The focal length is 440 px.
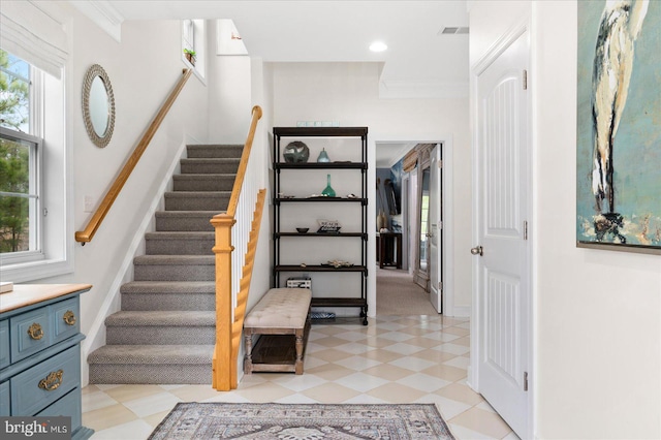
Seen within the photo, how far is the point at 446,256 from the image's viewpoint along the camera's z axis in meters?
4.98

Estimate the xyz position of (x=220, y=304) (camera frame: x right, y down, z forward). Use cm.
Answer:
(-71, 55, 283)

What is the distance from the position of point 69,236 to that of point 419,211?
5729 millimetres

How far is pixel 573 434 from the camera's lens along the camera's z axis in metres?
1.70

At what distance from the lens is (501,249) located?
2416 mm

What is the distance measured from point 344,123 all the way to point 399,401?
10.7 ft

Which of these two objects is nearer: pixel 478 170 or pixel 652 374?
pixel 652 374

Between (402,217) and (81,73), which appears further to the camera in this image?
(402,217)

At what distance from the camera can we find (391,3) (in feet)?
9.90

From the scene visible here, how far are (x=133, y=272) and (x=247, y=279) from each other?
105cm

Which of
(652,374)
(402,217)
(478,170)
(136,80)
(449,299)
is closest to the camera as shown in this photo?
(652,374)

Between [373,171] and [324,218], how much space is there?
770 millimetres

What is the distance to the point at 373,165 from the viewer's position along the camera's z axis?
4957 mm

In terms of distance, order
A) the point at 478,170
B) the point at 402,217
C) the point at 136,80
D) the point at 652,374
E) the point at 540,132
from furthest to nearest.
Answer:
the point at 402,217 > the point at 136,80 > the point at 478,170 > the point at 540,132 > the point at 652,374

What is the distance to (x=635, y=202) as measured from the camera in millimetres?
1282

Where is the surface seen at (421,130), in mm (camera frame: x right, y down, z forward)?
(1047, -1024, 4996)

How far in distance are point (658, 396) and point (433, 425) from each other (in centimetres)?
129

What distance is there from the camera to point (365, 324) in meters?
4.61

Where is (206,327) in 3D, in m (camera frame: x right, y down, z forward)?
(-0.89, 0.77, 3.10)

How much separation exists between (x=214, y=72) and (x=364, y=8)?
3539 millimetres

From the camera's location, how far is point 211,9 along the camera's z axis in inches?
123

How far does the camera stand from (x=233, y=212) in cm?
291
